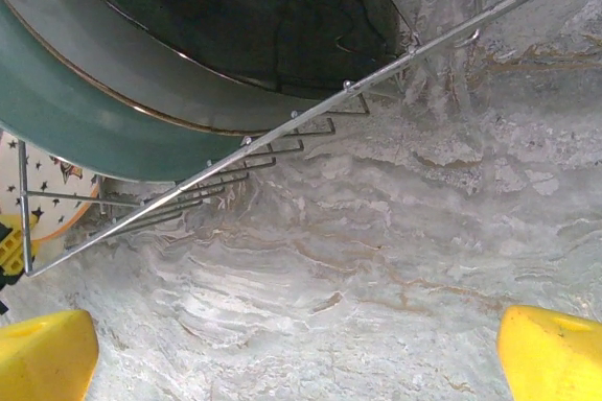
### The gripper should point straight at the black plate near <275, 5>. How far must it move in each in-plane direction?
A: left: 0.8 centimetres / up: 6.3 centimetres
B: left: 0.8 centimetres / down: 6.3 centimetres
A

### How far am I from the teal plate near <10, 78>, measured at the fingertips?
A: 9.8 centimetres
B: 18.0 centimetres
B

### The dish rack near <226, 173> is on the left or the right of the end effector?
A: left
B: right
A

### What's the approach-axis offset to the black plate near <275, 5> from the fingertips?
A: 5.9 centimetres
B: 23.2 centimetres
C: 11.7 centimetres
C

